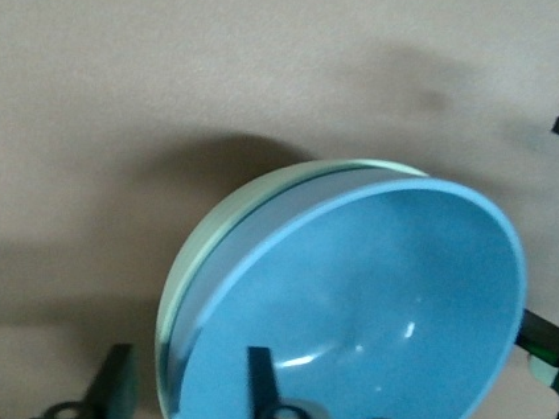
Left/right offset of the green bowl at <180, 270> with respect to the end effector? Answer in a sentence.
The side-to-side move that centers the gripper on the green bowl at <180, 270> is 0.3 centimeters to the left.
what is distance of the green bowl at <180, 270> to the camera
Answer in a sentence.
The camera sees the green bowl at <180, 270> at a depth of 16.5 centimeters.
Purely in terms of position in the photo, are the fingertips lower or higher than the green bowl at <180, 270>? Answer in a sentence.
In the photo, the fingertips appear lower than the green bowl at <180, 270>.
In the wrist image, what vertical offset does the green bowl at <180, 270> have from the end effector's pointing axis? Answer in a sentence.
Relative to where the jaws point in the wrist view, the green bowl at <180, 270> is 3.9 centimeters up.
